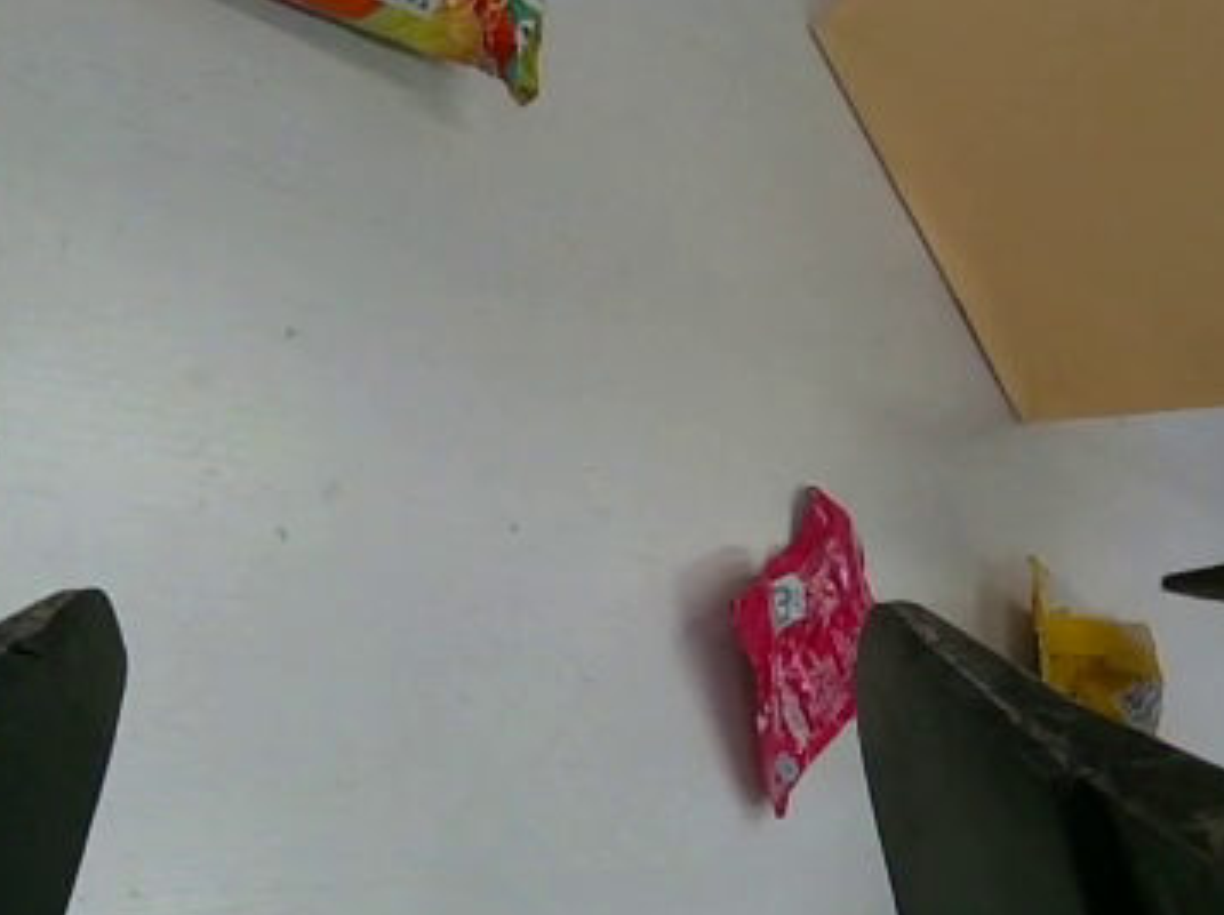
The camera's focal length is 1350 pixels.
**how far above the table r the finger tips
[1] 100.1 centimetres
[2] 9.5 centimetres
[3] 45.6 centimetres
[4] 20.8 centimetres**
[4]

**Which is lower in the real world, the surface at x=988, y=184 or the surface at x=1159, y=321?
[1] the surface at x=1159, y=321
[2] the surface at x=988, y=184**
[2]

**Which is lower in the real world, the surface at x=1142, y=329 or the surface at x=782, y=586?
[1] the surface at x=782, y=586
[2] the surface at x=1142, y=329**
[1]

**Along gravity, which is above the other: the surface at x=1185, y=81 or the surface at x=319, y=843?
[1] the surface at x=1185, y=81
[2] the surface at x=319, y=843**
[1]

